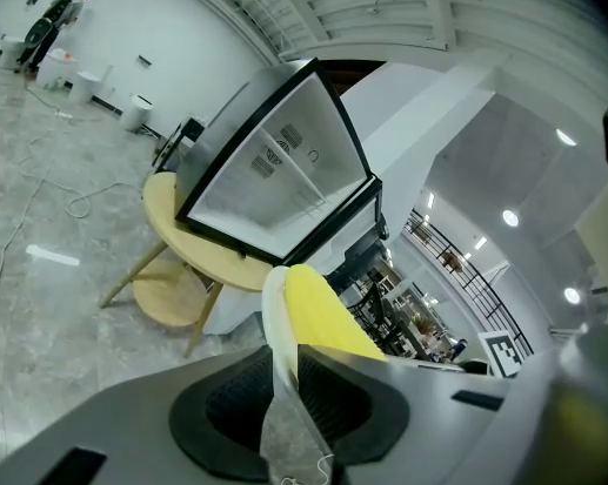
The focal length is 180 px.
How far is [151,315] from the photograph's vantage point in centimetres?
49.3

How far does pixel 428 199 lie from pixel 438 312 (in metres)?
3.806

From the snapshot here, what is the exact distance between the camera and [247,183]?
0.607m

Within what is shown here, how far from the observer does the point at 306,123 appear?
1.832 ft

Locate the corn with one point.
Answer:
(325, 314)

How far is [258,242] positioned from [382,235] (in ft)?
4.083

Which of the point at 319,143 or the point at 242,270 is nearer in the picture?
the point at 242,270

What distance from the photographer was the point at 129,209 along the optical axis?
3.325 feet

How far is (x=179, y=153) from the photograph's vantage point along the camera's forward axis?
1.389 meters

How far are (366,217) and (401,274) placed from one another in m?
6.169

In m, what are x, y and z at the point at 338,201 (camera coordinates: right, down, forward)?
(0.118, -0.142, 0.610)

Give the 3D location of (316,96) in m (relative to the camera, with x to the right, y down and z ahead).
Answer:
(0.038, -0.339, 0.359)

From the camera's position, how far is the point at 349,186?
60.5 cm

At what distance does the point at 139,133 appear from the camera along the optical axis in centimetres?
199.1

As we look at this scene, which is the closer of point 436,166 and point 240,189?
point 240,189

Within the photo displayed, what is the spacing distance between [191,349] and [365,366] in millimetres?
962

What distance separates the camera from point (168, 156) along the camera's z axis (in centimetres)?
116.7

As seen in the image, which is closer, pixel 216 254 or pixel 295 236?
pixel 216 254
